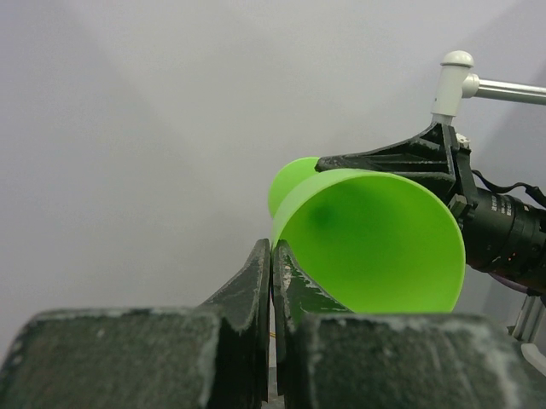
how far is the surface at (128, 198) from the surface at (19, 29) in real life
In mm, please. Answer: 266
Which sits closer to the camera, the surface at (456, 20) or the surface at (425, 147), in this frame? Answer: surface at (425, 147)
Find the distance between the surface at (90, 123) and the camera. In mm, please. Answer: 491
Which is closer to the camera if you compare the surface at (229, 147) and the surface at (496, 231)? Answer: surface at (496, 231)
